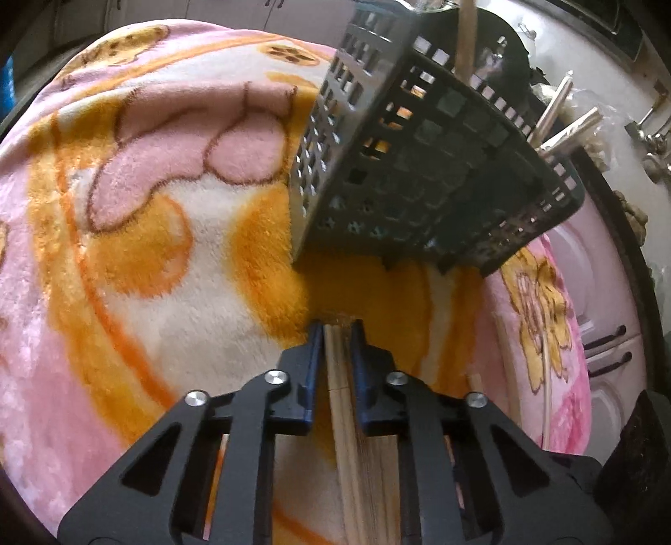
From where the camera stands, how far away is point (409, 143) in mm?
80

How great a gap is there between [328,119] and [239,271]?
79 millimetres

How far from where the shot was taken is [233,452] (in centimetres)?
4.8

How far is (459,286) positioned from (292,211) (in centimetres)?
13.2

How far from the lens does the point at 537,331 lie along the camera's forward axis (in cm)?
21.2

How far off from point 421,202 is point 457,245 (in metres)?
0.061

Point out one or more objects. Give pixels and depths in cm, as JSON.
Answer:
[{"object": "utensil basket", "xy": [419, 168], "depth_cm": 9.2}]

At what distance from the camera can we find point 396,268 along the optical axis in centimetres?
15.9

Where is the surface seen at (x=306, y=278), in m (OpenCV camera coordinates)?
(-0.014, 0.006, 0.130)

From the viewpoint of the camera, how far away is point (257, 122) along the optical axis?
0.169 m

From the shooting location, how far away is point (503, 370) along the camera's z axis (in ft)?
0.533

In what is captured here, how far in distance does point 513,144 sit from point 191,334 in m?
0.155

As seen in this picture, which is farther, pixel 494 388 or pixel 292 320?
pixel 494 388

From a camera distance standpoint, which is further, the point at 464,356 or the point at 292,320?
the point at 464,356

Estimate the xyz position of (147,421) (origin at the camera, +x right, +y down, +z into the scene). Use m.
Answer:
(-0.075, 0.062, 0.069)

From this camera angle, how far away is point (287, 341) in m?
0.112

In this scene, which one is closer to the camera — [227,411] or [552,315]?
[227,411]

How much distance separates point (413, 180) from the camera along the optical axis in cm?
9.7
